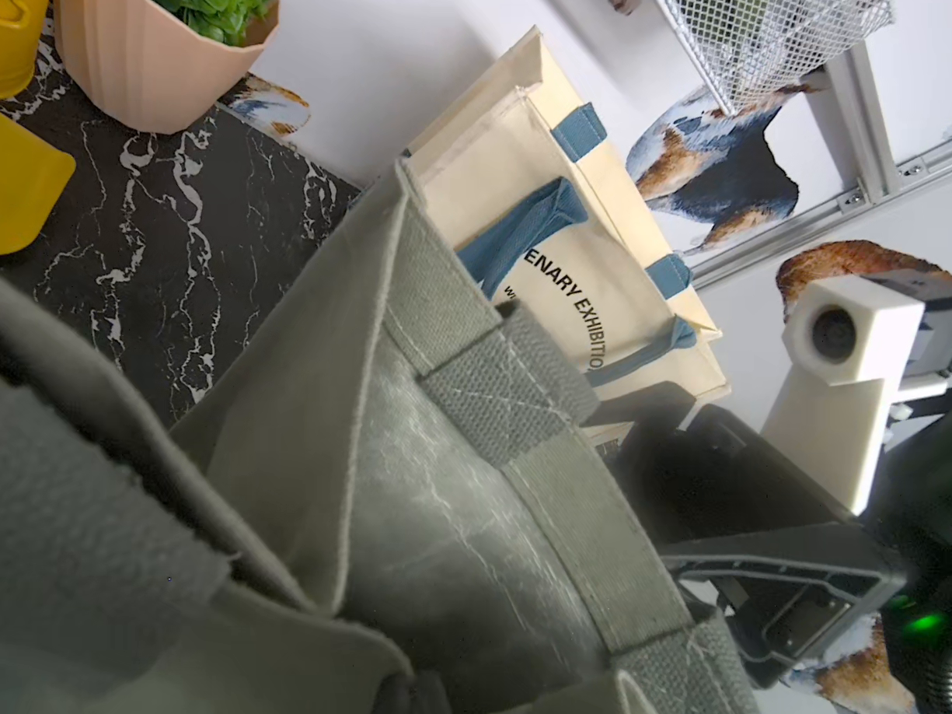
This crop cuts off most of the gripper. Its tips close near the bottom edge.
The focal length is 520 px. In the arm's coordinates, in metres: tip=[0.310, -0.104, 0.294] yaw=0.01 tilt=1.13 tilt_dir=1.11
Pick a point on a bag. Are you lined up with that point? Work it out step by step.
Bag: pixel (535, 204)
Going straight down, the gripper lands at: (45, 694)
Offset right in the image: about 0.193 m
Offset up in the image: about 0.309 m
Image right, in the arm's axes = (cos(yaw), sin(yaw)) = (cos(0.01), sin(0.01)) = (1.000, 0.010)
Image up, in the arm's axes = (-sin(yaw), cos(yaw)) = (-0.010, 1.000)
Move = offset right * image right + offset up * image up = 0.193 * (1.000, 0.010) + 0.309 * (-0.010, 1.000) = (0.190, 0.311) m
Target = tip + move = (0.310, -0.104) + (0.190, 0.311) = (0.500, 0.207) m
Length of the move = sqrt(0.190^2 + 0.311^2) = 0.364 m
Lined up (within 0.02 m)? 0.364 >= 0.02, so no
